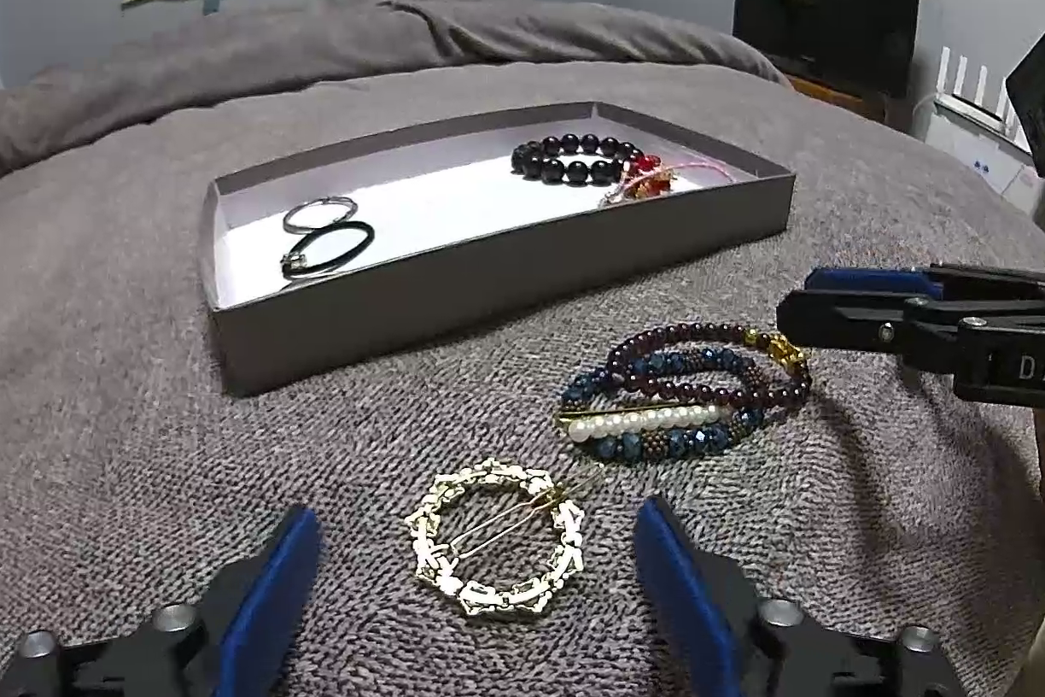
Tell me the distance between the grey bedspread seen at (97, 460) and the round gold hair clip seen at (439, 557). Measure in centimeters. 11.7 centimeters
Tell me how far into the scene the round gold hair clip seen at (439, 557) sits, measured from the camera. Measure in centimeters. 11.4 centimeters
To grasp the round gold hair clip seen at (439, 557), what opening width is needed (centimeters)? 3.9 centimeters
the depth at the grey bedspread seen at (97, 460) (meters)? 0.136 meters
